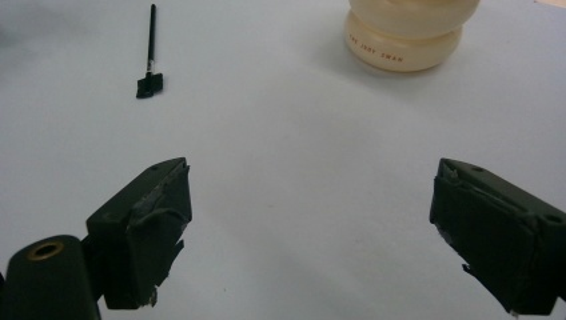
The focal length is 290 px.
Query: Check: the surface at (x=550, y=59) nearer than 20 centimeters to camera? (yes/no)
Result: no
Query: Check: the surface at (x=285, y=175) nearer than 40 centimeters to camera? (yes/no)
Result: yes
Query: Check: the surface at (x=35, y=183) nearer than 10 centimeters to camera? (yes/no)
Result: no
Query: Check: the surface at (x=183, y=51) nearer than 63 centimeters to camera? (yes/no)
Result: yes
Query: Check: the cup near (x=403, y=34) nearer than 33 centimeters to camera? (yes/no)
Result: yes
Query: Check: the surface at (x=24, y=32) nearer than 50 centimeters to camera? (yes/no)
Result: yes
